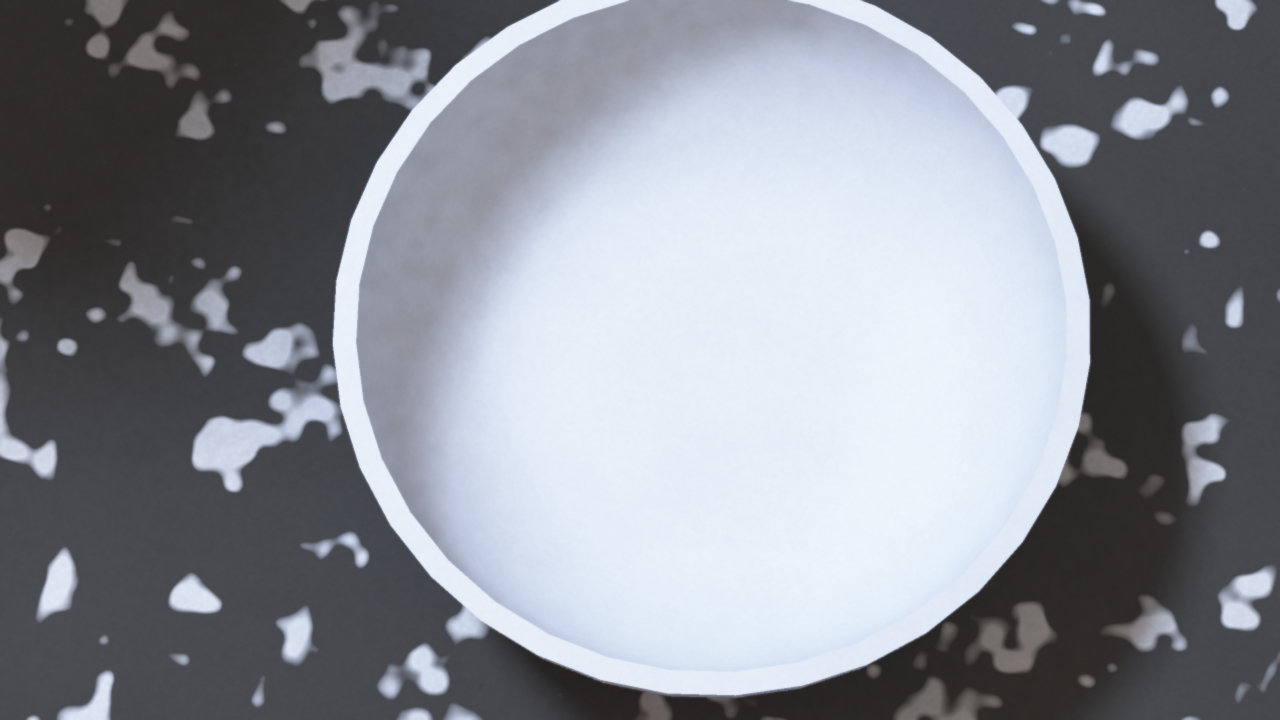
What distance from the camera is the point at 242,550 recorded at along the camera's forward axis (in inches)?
18.46

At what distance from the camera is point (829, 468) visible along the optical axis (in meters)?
0.467

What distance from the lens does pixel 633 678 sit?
431mm

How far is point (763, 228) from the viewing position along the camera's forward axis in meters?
0.477

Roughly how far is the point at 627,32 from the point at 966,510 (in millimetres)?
79

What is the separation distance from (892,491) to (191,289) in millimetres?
102

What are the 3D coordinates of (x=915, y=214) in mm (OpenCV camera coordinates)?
(38, -20, 470)

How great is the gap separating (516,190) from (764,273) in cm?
3.6

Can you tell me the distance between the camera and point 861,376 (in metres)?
0.471

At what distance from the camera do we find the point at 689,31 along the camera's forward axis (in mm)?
466

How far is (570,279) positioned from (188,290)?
0.054m

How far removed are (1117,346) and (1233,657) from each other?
4.6 centimetres

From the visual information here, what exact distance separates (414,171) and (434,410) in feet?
0.107

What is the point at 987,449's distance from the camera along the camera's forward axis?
0.458m

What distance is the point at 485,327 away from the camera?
1.543ft

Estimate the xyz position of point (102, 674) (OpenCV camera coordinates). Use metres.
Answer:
(-0.073, 0.043, 0.464)

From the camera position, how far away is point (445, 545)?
17.53 inches

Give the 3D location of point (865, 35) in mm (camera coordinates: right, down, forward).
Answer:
(30, -43, 458)
